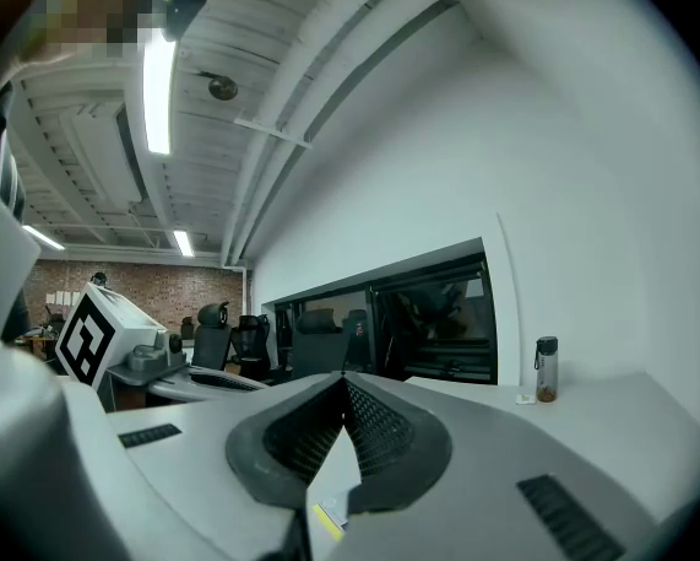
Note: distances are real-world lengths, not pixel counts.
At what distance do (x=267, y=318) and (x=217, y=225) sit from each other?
6.571 feet

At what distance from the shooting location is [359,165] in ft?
4.31

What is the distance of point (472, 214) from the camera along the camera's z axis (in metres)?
0.71

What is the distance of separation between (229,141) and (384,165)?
1.70 m

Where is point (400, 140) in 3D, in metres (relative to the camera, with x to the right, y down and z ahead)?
(0.332, -0.909, 1.022)

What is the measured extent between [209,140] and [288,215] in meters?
1.35

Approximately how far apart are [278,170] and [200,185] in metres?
1.52

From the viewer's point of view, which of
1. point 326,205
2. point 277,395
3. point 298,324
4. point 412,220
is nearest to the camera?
point 277,395

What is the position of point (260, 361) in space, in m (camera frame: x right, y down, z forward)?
(-0.810, 0.739, 1.502)

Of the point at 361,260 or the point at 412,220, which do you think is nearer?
the point at 412,220

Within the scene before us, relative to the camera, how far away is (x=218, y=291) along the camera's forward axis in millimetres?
3713

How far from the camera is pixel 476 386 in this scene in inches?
24.02

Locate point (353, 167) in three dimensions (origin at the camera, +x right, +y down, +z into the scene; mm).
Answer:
(34, -913, 1365)

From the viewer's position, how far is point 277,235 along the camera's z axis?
271.1 centimetres

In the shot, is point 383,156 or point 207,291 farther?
point 207,291

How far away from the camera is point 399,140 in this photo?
103.0 cm

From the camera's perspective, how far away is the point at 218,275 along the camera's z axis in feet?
12.35

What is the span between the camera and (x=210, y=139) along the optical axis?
1376mm

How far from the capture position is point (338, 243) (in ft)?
4.74

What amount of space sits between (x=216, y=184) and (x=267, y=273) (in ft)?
5.18

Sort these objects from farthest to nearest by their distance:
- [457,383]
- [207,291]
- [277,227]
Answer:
[207,291] → [277,227] → [457,383]
